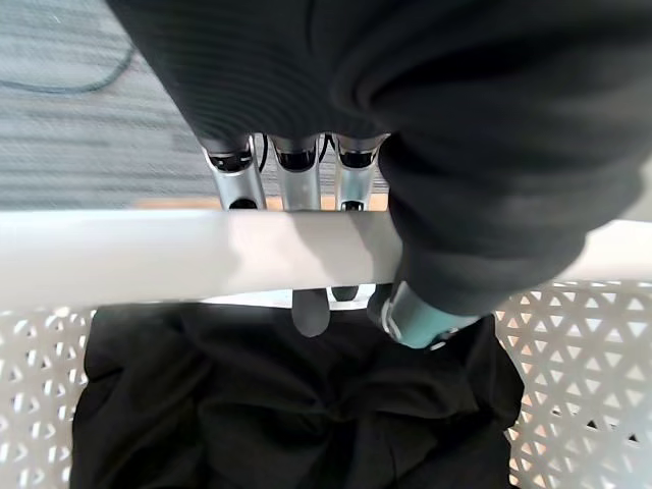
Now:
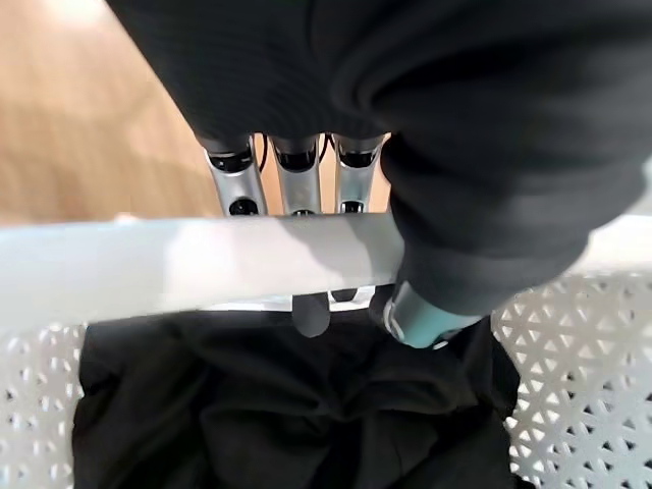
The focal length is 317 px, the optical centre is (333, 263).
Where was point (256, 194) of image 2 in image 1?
on the gripper
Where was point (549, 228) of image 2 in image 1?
on the gripper
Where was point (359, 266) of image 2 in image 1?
moved
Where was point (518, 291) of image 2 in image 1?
on the gripper
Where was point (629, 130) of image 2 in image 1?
on the gripper
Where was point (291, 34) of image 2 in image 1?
on the gripper
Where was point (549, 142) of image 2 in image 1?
on the gripper
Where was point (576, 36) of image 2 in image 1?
on the gripper
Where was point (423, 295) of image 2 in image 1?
on the gripper
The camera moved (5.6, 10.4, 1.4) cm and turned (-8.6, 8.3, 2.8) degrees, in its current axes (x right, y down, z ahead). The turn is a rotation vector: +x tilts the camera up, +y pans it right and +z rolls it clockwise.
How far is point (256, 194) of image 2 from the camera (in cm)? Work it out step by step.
Same point in image 1: it moves with the camera, so can't triangulate
Estimated depth ≈ 12.3 cm
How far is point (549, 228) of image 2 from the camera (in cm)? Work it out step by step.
Same point in image 1: it moves with the camera, so can't triangulate
Estimated depth ≈ 5.2 cm
